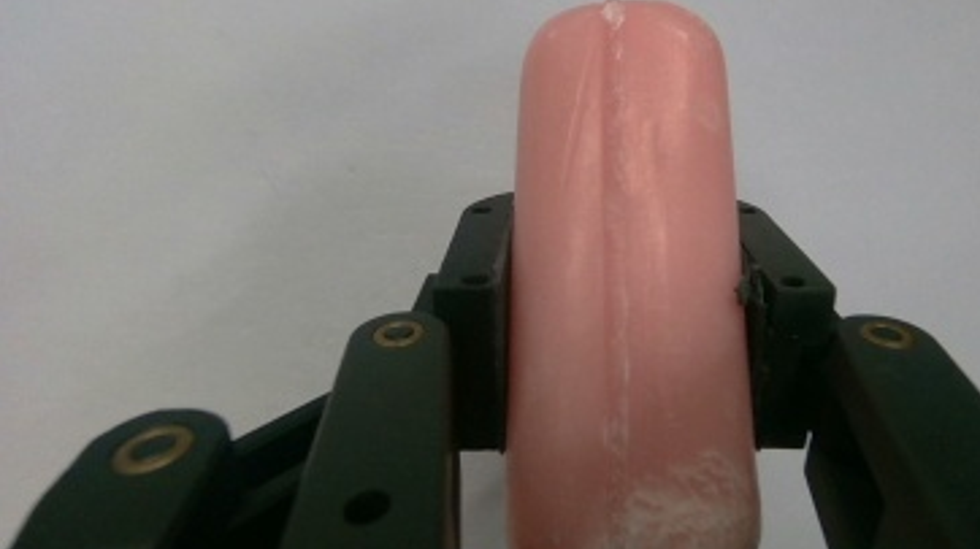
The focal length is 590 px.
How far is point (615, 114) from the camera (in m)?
0.088
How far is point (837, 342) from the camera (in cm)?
7.6
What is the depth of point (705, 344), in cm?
7.9
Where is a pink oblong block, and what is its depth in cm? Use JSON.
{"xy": [632, 488], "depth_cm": 7.2}
